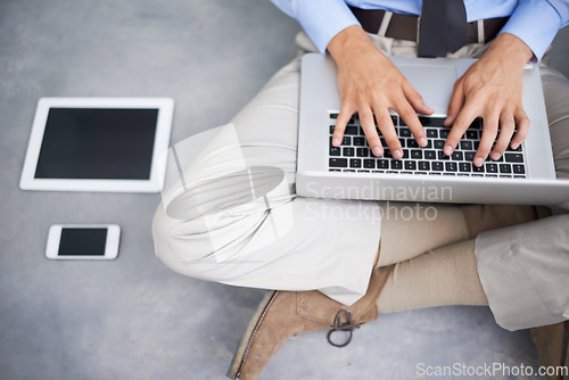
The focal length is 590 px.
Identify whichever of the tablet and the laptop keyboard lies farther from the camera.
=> The tablet
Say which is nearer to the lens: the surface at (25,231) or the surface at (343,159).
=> The surface at (343,159)
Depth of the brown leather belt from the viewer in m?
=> 0.859 m
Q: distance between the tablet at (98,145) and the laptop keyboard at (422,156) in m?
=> 0.566 m
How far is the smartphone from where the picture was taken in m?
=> 0.983 m
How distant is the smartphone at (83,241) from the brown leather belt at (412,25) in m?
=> 0.630 m
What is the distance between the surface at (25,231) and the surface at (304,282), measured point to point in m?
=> 0.508 m
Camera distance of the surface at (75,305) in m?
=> 0.956 m
